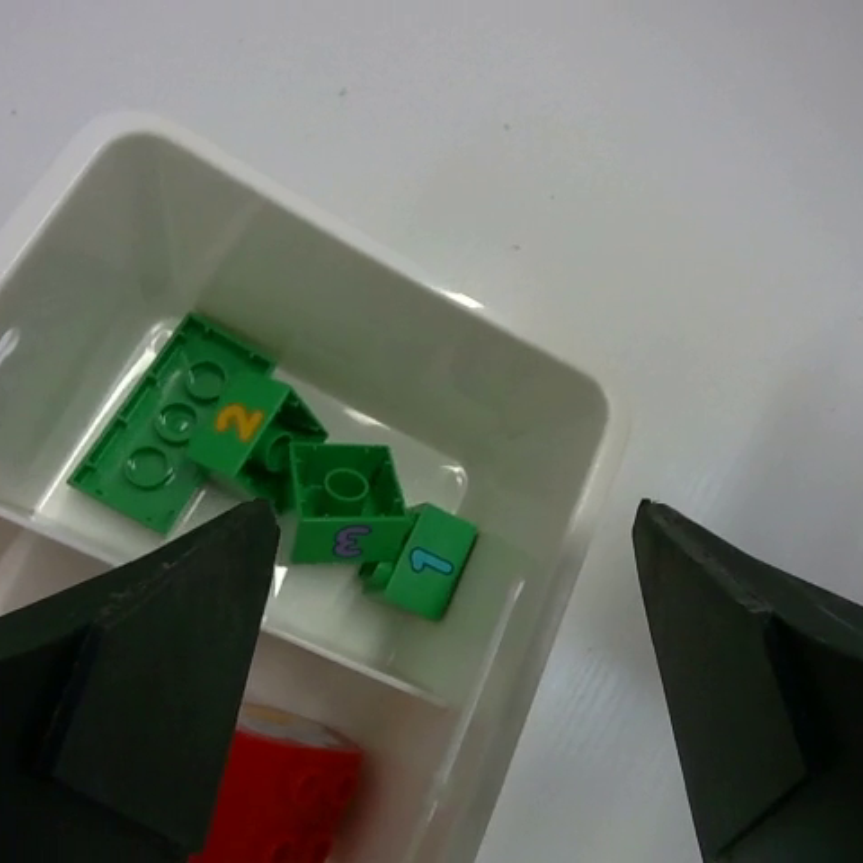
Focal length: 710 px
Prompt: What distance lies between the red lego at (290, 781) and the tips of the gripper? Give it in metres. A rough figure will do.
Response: Roughly 0.08 metres

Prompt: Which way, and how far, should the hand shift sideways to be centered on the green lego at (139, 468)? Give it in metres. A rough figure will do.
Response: Left by 0.09 metres

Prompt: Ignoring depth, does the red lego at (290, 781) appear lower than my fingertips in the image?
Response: Yes

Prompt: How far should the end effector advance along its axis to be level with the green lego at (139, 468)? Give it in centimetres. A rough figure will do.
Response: Roughly 4 centimetres

